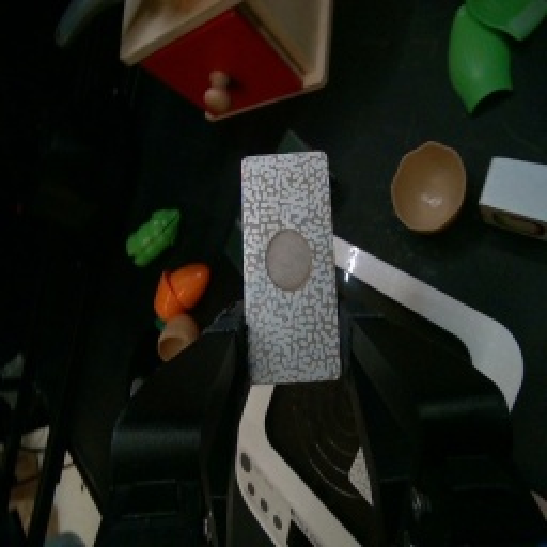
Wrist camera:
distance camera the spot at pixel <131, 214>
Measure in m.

Somewhere near 0.519 m.

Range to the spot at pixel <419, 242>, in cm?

Maybe 24.8 cm.

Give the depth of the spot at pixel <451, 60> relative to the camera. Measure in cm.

Its depth is about 24.5 cm.

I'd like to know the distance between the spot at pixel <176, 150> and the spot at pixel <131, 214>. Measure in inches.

Roughly 4.7 in in a straight line.

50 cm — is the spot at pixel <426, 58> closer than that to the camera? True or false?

true

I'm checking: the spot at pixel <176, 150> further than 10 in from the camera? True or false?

true

